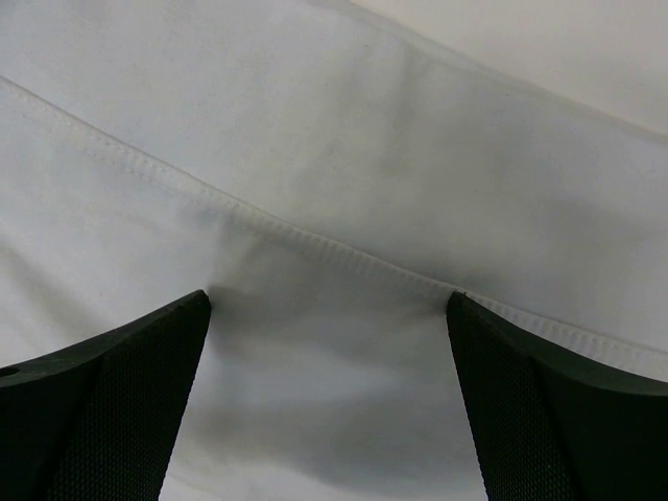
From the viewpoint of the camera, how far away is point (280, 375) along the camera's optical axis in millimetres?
160

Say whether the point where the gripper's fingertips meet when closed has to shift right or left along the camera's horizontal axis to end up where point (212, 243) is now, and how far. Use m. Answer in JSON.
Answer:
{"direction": "left", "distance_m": 0.042}

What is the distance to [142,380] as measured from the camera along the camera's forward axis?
3.90 inches

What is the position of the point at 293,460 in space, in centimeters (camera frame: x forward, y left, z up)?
(16.8, 2.0, -8.8)

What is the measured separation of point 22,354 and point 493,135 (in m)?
0.198

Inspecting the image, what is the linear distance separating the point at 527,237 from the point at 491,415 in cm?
7.1

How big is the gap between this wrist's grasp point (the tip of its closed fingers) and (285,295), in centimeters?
1.7

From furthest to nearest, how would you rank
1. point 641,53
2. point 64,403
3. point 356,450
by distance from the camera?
1. point 356,450
2. point 641,53
3. point 64,403

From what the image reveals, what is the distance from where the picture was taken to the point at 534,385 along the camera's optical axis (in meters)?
0.080

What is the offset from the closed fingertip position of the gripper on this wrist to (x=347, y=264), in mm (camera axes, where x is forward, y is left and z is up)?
(2, -7, 13)

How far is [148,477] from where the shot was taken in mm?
103

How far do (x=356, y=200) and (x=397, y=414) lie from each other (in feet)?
0.283

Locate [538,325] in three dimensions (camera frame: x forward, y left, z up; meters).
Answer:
(0.154, -0.074, -0.029)

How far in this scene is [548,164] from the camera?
0.468 ft

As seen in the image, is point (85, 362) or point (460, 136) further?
point (460, 136)

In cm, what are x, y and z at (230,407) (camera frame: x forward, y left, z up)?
(16.4, 4.5, -6.4)

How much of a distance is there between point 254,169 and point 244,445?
0.111 meters

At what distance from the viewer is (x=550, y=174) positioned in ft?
0.470

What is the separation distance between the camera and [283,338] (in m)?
0.157

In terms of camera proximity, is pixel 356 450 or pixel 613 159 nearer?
pixel 613 159

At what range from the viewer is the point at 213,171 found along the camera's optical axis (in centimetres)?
14.6

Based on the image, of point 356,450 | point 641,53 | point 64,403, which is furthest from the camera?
point 356,450

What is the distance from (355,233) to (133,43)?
100 millimetres

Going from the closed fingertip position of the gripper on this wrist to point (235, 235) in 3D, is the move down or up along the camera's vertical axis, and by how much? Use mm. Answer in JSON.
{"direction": "up", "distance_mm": 24}

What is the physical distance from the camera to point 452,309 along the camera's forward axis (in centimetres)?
13.9

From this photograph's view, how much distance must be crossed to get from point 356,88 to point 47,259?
131mm

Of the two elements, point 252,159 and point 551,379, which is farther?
point 252,159
